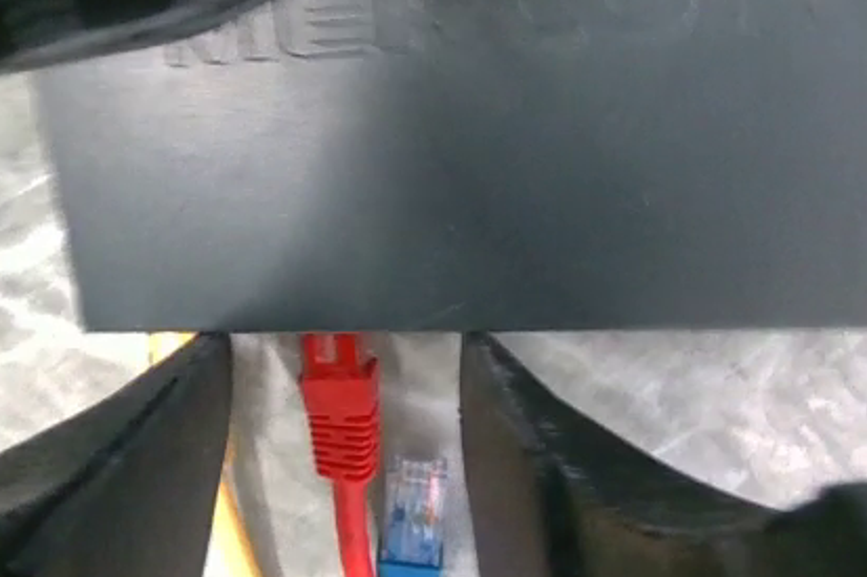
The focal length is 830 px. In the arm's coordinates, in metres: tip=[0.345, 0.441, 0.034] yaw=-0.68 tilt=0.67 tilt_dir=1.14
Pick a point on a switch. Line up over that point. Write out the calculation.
Switch: at (523, 143)
Going straight down, the gripper lands at: (340, 345)
Gap right in the image: about 0.032 m
Gap up in the image: about 0.039 m
Image right, in the arm's axes = (cos(yaw), sin(yaw)) = (cos(-0.68), sin(-0.68)) = (0.778, -0.629)
Image up, in the arm's axes = (-sin(yaw), cos(yaw)) = (0.629, 0.778)
Move = gap right * image right + gap up * image up = 0.032 * (0.778, -0.629) + 0.039 * (0.629, 0.778) = (0.049, 0.010) m
Goal = tip + move = (0.345, 0.441) + (0.049, 0.010) = (0.394, 0.451) m
Distance to move = sqrt(0.049^2 + 0.010^2) = 0.050 m
Already lined up (within 0.02 m)? 0.050 >= 0.02, so no
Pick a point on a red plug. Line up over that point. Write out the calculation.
Red plug: at (339, 399)
Going straight down, the gripper lands at: (340, 345)
Gap right in the image: about 0.001 m
Gap up in the image: about -0.008 m
Image right, in the arm's axes = (cos(yaw), sin(yaw)) = (cos(-0.68), sin(-0.68)) = (0.778, -0.629)
Image up, in the arm's axes = (-sin(yaw), cos(yaw)) = (0.629, 0.778)
Move = gap right * image right + gap up * image up = 0.001 * (0.778, -0.629) + (-0.008) * (0.629, 0.778) = (-0.004, -0.007) m
Goal = tip + move = (0.345, 0.441) + (-0.004, -0.007) = (0.341, 0.434) m
Distance to move = sqrt((-0.004)^2 + (-0.007)^2) = 0.008 m
Already lined up (within 0.02 m)? 0.008 < 0.02, so yes
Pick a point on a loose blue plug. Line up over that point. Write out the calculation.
Loose blue plug: at (410, 504)
Going straight down, the gripper lands at: (340, 345)
Gap right in the image: about 0.011 m
Gap up in the image: about -0.039 m
Image right, in the arm's axes = (cos(yaw), sin(yaw)) = (cos(-0.68), sin(-0.68)) = (0.778, -0.629)
Image up, in the arm's axes = (-sin(yaw), cos(yaw)) = (0.629, 0.778)
Move = gap right * image right + gap up * image up = 0.011 * (0.778, -0.629) + (-0.039) * (0.629, 0.778) = (-0.016, -0.037) m
Goal = tip + move = (0.345, 0.441) + (-0.016, -0.037) = (0.329, 0.404) m
Distance to move = sqrt((-0.016)^2 + (-0.037)^2) = 0.040 m
Already lined up (within 0.02 m)? 0.040 >= 0.02, so no
